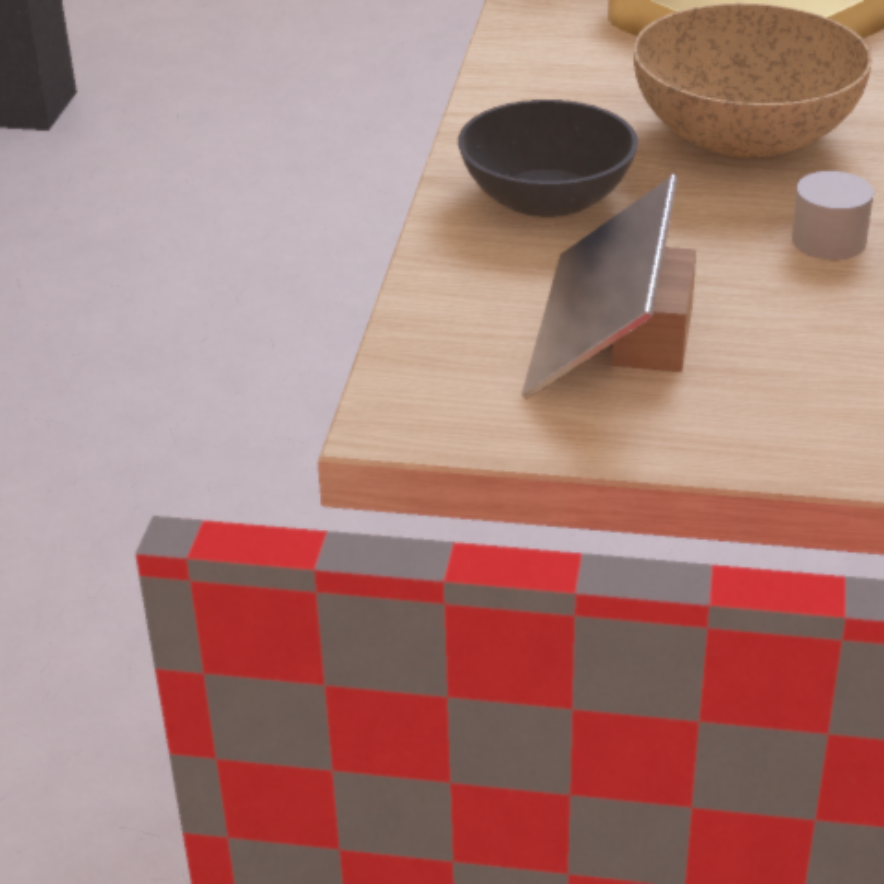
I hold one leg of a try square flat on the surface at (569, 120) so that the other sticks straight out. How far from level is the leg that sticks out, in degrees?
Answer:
22
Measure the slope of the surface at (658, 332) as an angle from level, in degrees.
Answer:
90
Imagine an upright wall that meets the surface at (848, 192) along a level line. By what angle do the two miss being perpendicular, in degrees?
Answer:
0
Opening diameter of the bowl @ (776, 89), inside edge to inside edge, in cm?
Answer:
13.1
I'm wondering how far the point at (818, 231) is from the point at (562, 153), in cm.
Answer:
16.3
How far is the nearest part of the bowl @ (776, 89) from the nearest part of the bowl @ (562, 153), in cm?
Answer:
2.2
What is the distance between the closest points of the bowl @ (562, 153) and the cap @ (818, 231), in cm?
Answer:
8.9
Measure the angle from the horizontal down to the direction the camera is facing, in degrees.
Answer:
37
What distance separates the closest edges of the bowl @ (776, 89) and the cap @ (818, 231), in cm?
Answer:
3.8
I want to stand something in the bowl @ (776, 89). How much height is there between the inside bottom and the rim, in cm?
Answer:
5.2
